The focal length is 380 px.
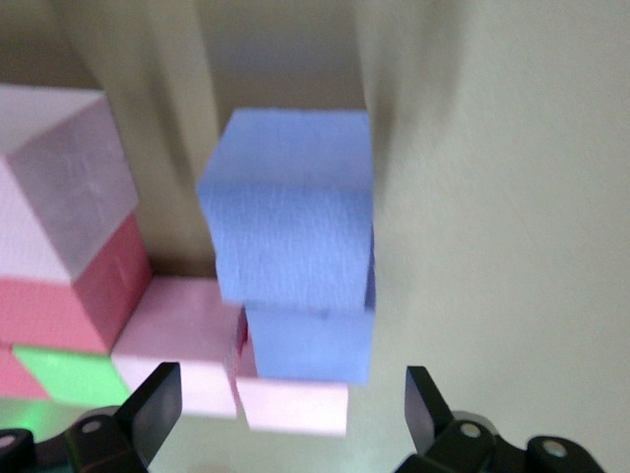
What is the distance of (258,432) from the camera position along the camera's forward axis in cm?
38.8

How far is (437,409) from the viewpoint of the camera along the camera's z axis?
0.386 feet

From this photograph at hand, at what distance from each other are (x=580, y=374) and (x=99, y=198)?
1.085 ft

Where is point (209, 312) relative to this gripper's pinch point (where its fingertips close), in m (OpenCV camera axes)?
(-0.053, -0.020, 0.059)

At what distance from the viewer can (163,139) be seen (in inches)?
7.18

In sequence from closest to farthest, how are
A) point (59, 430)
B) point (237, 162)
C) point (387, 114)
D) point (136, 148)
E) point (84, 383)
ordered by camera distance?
1. point (237, 162)
2. point (387, 114)
3. point (136, 148)
4. point (84, 383)
5. point (59, 430)

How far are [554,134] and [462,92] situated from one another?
0.154ft

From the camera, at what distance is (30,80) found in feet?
0.553

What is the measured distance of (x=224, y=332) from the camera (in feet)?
0.700

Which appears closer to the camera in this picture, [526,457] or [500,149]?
[526,457]

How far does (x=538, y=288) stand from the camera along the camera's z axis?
0.735ft

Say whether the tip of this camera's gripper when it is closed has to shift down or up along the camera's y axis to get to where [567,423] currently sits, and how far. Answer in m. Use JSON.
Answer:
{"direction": "down", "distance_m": 0.093}

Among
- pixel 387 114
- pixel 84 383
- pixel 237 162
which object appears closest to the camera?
pixel 237 162

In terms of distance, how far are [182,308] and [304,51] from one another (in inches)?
6.16

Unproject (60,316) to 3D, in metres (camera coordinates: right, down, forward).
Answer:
(-0.125, 0.037, 0.183)

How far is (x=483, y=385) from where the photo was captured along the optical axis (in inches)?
11.65

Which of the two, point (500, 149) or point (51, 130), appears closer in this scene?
point (51, 130)

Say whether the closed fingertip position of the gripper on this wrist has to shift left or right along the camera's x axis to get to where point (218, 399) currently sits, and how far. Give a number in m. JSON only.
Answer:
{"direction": "left", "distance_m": 0.049}

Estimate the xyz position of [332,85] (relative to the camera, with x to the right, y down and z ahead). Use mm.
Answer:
(6, -65, 159)

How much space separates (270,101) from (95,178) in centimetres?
8.5

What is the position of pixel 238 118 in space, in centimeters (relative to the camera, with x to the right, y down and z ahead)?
(-3.4, -5.2, 16.2)

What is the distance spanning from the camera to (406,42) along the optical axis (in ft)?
0.481

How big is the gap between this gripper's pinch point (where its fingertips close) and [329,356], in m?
0.027

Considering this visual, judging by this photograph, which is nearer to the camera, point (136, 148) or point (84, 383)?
point (136, 148)

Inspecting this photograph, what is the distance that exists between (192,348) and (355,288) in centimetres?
11.0

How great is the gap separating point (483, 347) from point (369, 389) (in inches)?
3.96

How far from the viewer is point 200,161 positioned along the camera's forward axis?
188mm
